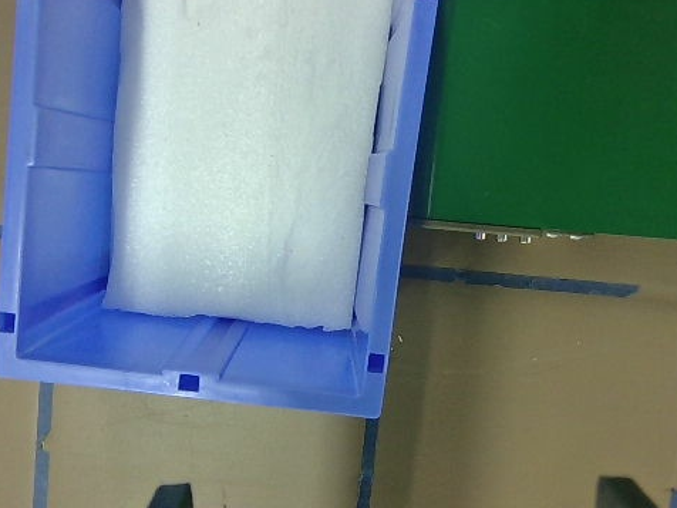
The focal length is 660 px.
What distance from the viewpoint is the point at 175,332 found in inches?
16.29

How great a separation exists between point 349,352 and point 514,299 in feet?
0.468

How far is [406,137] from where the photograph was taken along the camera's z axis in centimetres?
33.0

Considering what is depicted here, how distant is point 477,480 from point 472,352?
99 millimetres

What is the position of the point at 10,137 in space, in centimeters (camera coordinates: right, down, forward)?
(-16.1, -5.7, 32.5)

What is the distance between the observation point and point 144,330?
16.26 inches

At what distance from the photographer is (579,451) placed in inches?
19.55

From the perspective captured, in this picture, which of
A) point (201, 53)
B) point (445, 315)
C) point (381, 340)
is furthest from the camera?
point (445, 315)

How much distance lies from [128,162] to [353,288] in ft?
0.553

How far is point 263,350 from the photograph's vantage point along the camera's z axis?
395mm

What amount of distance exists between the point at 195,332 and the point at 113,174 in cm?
11.7

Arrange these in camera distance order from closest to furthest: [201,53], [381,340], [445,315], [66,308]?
[381,340] < [66,308] < [201,53] < [445,315]

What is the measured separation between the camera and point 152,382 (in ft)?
1.111

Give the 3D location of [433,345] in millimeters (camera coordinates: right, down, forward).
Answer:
(69, 67, 484)

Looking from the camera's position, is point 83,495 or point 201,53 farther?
point 83,495

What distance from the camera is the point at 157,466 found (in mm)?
488

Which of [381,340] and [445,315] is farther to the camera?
[445,315]

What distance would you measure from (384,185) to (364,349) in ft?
0.287

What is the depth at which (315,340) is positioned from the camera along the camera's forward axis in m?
0.429

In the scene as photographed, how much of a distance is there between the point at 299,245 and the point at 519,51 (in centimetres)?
18.2

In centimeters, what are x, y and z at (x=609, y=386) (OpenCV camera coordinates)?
(20.2, 9.9, 49.1)

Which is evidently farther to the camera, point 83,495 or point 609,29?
point 83,495

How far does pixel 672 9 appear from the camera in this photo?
0.391 metres
